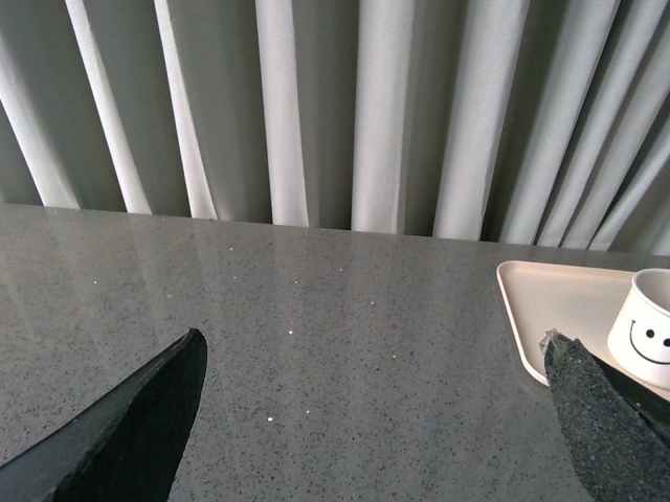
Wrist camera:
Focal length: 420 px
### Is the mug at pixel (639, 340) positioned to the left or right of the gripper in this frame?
For the mug at pixel (639, 340), it's right.

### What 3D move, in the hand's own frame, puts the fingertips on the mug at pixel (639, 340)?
It's 28.4 cm to the right, 19.8 cm down and 22.5 cm forward.

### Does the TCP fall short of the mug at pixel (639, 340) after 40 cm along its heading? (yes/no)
no

